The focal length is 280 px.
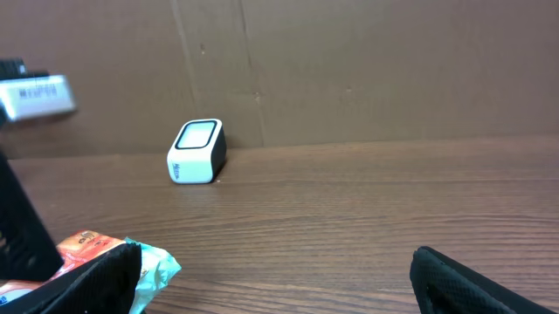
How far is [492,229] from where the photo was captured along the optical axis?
33.8 centimetres

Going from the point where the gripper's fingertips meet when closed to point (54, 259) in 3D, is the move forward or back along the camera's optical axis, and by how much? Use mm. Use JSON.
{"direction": "forward", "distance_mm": 73}

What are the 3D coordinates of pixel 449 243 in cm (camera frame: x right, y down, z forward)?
(20.1, 10.3, 32.7)

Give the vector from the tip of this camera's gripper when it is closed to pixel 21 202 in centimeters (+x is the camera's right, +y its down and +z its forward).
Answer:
(-14.0, -0.9, 6.0)

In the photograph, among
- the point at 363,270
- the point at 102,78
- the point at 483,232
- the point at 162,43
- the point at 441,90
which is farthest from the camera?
the point at 102,78

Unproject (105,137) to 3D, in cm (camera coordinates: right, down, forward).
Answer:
(-44.9, -4.8, 73.6)

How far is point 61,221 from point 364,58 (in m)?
0.615

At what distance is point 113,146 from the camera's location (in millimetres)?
744

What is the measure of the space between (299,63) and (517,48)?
1.245 ft

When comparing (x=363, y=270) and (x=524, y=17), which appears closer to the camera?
(x=363, y=270)

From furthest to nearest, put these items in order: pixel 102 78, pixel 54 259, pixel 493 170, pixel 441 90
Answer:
1. pixel 102 78
2. pixel 441 90
3. pixel 493 170
4. pixel 54 259

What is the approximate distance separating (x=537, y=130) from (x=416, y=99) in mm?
232

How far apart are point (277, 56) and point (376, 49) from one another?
190mm

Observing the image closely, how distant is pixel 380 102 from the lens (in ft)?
1.862

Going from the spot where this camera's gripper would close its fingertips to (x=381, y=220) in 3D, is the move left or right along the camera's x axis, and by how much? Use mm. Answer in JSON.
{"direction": "right", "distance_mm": 140}

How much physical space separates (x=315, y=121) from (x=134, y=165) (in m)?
0.432

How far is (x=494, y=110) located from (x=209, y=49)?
1.881 feet

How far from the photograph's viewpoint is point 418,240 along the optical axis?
0.339 m

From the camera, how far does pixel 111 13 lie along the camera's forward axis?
59.3 cm

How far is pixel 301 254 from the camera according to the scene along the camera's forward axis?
0.343 metres

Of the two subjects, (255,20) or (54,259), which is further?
(255,20)

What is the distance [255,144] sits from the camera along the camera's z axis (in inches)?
26.05

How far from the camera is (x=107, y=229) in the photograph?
44.1cm

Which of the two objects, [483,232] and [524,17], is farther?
[524,17]

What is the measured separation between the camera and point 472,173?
0.449 m

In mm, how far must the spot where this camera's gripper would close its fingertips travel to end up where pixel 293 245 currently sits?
276

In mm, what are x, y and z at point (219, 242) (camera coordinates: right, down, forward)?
(-77, 117, 380)
